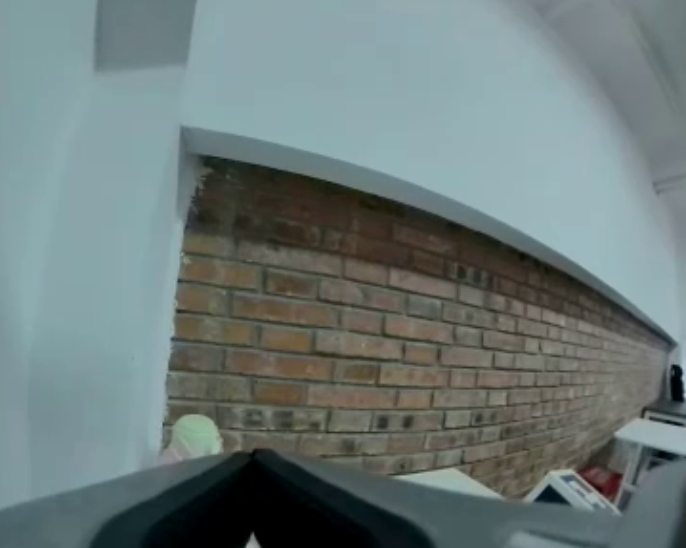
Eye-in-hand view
Operator: i need the depth for pixel (463,132)
Roughly is fine.
Robot: 696 millimeters.
Operator: How far away does pixel (325,157) sit from the point where this was shot? Roughly is fine.
Robot: 509 millimeters.
Operator: Camera distance of pixel (79,499)? Roughly is fine.
Robot: 41 millimeters.
Operator: Along the viewing direction, how far away is pixel (83,501)? Roughly is fine.
Robot: 40 millimeters.
Operator: depth of pixel (499,487)
Roughly is fine.
Robot: 877 millimeters.
Operator: Is distance camera to pixel (117,237) smaller than 100 millimeters? Answer yes or no.
Robot: No.
